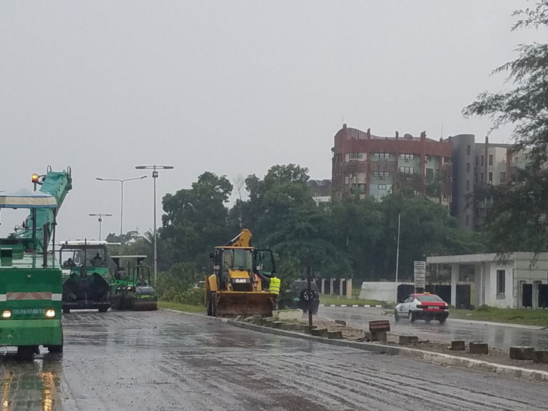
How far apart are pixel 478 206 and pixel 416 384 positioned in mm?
32622

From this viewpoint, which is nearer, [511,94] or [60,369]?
[60,369]

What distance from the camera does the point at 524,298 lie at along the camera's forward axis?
58.2 metres

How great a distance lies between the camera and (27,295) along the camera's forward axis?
18242 mm

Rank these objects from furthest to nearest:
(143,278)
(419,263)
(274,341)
(143,278) > (419,263) > (274,341)

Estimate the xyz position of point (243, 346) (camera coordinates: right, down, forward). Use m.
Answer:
(-0.69, 3.23, 22.77)

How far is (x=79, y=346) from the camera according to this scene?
22313 millimetres

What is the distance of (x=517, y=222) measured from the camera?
42748 millimetres

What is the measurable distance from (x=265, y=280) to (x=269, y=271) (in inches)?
246

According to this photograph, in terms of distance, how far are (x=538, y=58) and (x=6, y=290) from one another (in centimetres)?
2865

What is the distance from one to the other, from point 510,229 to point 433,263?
1153 inches

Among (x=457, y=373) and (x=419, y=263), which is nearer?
(x=457, y=373)

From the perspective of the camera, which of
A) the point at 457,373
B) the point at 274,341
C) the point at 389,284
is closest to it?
the point at 457,373

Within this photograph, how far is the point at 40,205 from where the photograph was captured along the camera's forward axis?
2058cm

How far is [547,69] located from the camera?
40.7m

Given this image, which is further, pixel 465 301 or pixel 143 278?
pixel 465 301

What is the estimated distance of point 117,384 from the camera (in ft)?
47.6

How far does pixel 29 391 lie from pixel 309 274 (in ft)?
46.9

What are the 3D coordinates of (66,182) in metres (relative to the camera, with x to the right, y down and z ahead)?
(-6.63, -0.73, 31.95)

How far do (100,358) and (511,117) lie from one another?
90.7 ft

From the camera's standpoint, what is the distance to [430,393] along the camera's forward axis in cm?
1339

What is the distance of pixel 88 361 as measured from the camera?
1844 centimetres

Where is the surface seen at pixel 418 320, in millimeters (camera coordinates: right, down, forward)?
(6331, 5061, 43616)
